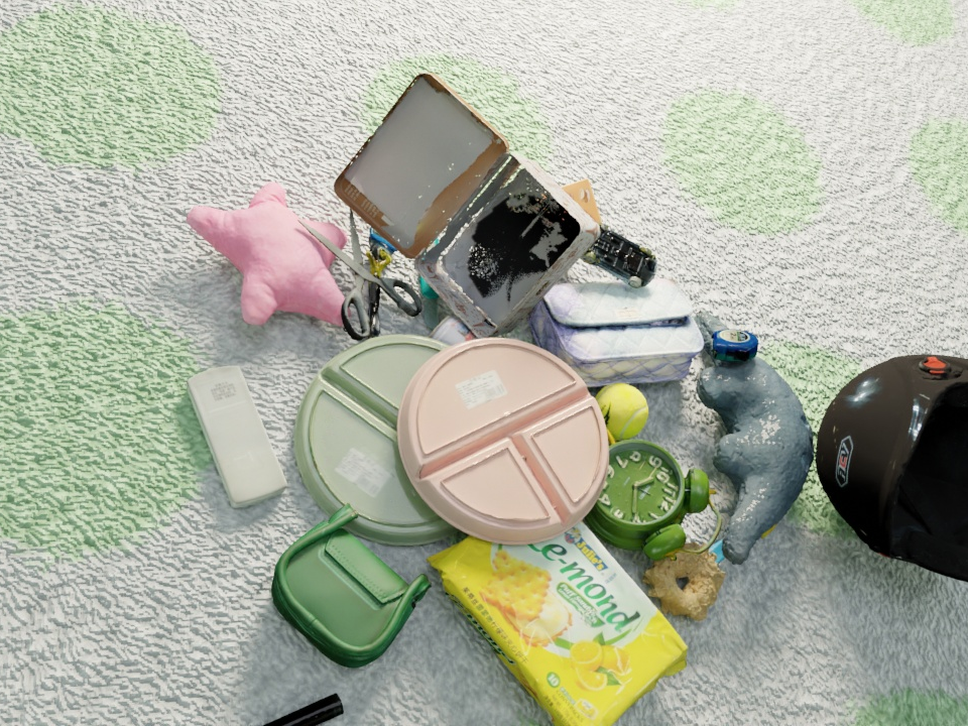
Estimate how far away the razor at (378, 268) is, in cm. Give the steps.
Opposite edges: (382, 237), (372, 334)
Physical span parallel to the image plane ~ 11.3 cm
Span in pixels = sqrt((382 - 372)**2 + (334 - 237)**2) = 98 px
Focal length ~ 930 px
Distance from the camera = focal length * physical span / span in pixels = 930 * 11.3 / 98 = 107.2 cm
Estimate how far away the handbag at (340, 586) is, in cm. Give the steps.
Opposite edges: (291, 544), (394, 639)
Physical span parallel to the image plane ~ 13.2 cm
Span in pixels = sqrt((394 - 291)**2 + (639 - 544)**2) = 140 px
Distance from the camera = focal length * physical span / span in pixels = 930 * 13.2 / 140 = 87.7 cm
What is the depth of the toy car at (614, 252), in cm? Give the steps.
Opposite edges: (593, 243), (653, 277)
Physical span parallel to the image plane ~ 8.2 cm
Span in pixels = sqrt((653 - 593)**2 + (277 - 243)**2) = 69 px
Distance from the camera = focal length * physical span / span in pixels = 930 * 8.2 / 69 = 110.5 cm
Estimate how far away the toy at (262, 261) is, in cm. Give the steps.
Opposite edges: (197, 233), (345, 234)
Physical span parallel to the image plane ~ 16.5 cm
Span in pixels = sqrt((345 - 197)**2 + (234 - 233)**2) = 148 px
Distance from the camera = focal length * physical span / span in pixels = 930 * 16.5 / 148 = 103.7 cm
